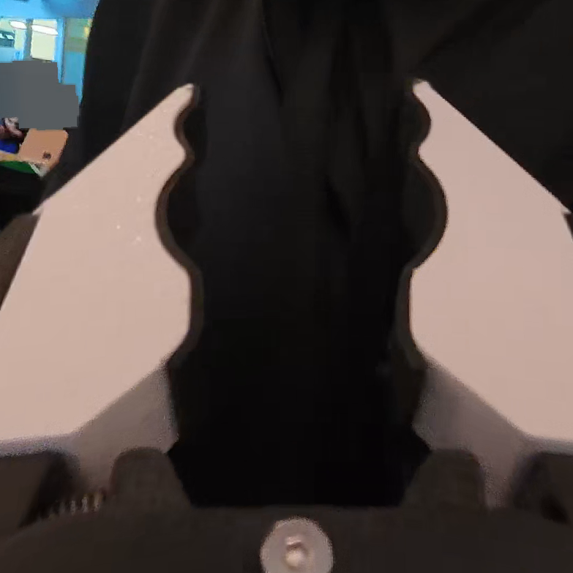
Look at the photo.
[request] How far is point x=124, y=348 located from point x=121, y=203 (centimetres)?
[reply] 2.9 centimetres
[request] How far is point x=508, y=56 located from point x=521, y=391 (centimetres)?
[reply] 12.8 centimetres
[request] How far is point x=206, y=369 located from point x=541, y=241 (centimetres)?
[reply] 14.1 centimetres
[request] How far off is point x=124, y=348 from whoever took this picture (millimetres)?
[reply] 75 millimetres
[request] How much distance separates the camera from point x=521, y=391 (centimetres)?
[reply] 7.0 centimetres
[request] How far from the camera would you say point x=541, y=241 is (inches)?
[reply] 3.4 inches
